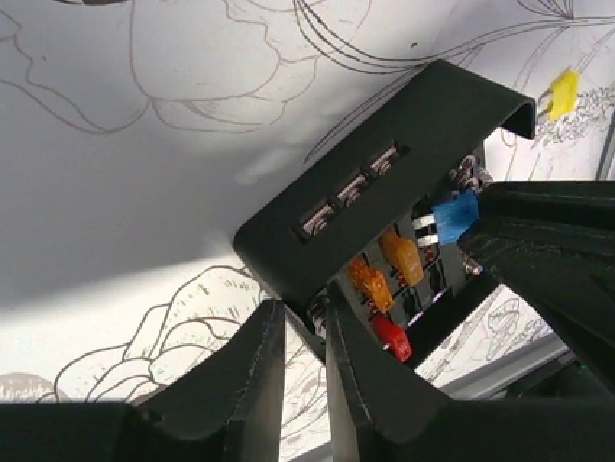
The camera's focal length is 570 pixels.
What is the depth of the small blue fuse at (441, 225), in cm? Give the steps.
True size ~ 2.0 cm
Endpoints: (417, 238), (478, 208)
Apparent size = sqrt((478 - 417)**2 + (238 - 208)**2) = 68 px
Depth = focal length * true size / apparent size = 570 * 2.0 / 68 = 16.8 cm
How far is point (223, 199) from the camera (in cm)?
14.8
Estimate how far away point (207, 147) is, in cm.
13.5
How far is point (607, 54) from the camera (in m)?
0.243
